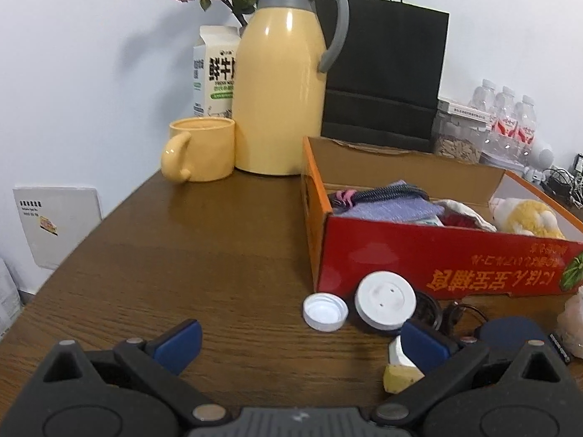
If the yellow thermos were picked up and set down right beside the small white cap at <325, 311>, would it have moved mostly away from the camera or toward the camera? Toward the camera.
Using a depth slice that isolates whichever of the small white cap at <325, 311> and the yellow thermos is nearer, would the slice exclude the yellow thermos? Yes.
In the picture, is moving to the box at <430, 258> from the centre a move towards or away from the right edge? Towards.
